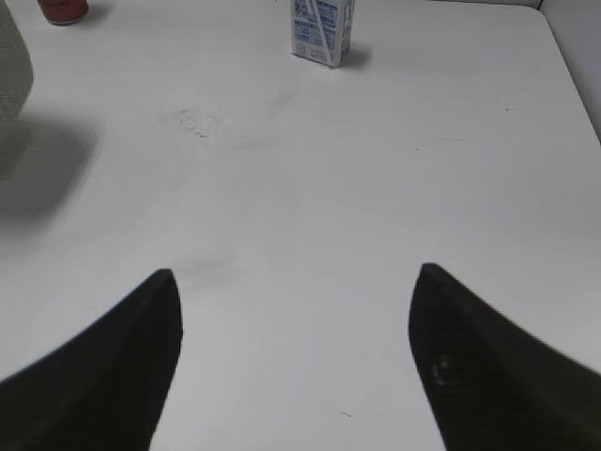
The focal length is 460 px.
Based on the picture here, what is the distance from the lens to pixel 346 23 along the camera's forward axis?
51.0cm

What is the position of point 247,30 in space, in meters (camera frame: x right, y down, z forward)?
(-0.071, -0.228, 0.594)

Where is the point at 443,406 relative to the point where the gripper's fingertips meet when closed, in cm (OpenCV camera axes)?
(3.2, 1.8, -2.0)

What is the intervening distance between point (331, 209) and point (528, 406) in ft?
1.124

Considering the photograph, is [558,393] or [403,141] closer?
[558,393]

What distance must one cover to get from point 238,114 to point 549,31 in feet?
1.339

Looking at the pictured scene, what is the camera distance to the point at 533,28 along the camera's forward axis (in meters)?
0.586

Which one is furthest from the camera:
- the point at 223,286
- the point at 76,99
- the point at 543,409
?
the point at 76,99

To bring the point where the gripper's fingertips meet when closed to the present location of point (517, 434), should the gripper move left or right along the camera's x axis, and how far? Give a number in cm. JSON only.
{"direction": "right", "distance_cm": 3.3}

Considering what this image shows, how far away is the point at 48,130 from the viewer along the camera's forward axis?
475mm

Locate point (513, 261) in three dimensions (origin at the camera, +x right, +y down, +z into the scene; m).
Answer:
(0.169, 0.043, 0.373)

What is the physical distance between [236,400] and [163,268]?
122mm

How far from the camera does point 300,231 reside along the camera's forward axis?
0.392m

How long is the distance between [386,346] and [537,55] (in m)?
0.418

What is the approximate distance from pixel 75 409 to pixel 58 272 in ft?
1.122

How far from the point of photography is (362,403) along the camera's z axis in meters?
0.303

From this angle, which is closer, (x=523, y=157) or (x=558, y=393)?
(x=558, y=393)

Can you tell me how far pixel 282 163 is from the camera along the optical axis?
17.47 inches

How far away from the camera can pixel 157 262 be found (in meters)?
0.372

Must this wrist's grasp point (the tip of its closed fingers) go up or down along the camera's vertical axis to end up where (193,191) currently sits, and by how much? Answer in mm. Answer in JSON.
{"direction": "up", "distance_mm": 41}

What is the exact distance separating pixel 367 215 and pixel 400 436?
17.7cm

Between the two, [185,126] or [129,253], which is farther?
[185,126]

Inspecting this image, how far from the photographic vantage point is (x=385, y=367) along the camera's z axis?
1.043 feet

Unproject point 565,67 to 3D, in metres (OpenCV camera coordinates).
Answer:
(0.303, -0.163, 0.535)

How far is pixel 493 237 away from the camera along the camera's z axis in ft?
1.274

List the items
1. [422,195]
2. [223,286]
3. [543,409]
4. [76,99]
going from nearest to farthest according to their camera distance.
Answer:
1. [543,409]
2. [223,286]
3. [422,195]
4. [76,99]

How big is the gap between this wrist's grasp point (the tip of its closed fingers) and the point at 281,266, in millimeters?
250
